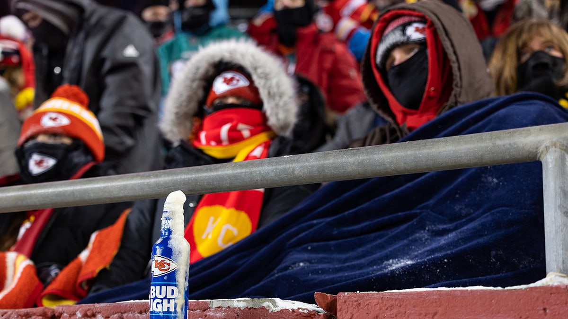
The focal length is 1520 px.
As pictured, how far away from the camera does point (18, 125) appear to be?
1060 cm

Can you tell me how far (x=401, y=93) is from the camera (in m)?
6.64

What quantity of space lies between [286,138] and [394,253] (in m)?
2.91

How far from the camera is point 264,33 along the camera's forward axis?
39.5ft

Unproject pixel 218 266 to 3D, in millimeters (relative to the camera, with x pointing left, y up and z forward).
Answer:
(238, -389, 5520)

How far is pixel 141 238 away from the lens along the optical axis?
6969 mm

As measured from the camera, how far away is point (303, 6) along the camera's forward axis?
11.8m

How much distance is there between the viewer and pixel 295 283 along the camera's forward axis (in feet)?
16.0

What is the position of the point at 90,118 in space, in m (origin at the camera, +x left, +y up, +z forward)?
(1.13, 0.24, 8.89)

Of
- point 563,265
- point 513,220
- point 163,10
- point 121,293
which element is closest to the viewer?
point 563,265

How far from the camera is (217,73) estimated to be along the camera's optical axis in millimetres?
8117

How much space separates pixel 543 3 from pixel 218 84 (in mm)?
5413

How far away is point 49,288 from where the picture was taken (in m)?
6.43

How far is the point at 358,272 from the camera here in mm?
4645

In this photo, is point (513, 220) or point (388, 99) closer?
point (513, 220)

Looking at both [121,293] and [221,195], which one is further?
[221,195]

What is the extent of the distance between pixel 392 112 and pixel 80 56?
13.2ft

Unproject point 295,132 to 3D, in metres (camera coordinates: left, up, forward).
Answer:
(-0.07, 0.17, 9.30)

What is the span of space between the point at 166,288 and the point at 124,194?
0.69 metres

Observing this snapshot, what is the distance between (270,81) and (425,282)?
137 inches

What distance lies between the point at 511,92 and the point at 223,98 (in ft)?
4.86

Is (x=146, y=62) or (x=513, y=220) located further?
(x=146, y=62)

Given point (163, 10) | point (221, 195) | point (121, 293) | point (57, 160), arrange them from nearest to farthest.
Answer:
point (121, 293), point (221, 195), point (57, 160), point (163, 10)
